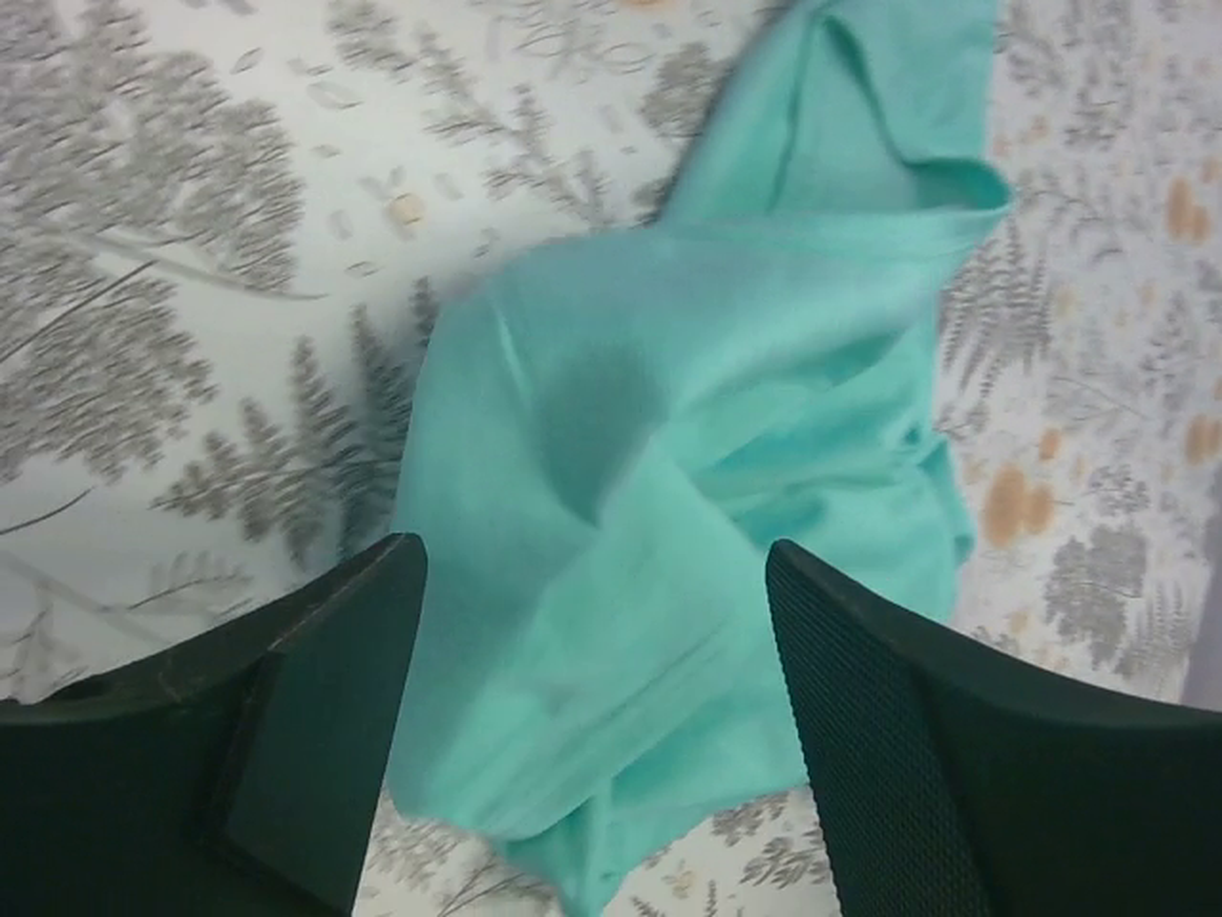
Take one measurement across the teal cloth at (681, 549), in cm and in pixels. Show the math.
Physical span ≈ 28.0 cm
Edges: (649, 853), (731, 80)
Span in pixels = √((731 − 649)² + (853 − 80)²) = 777 px
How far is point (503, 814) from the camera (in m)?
0.225
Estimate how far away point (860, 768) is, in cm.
9.6
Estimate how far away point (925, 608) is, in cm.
29.3
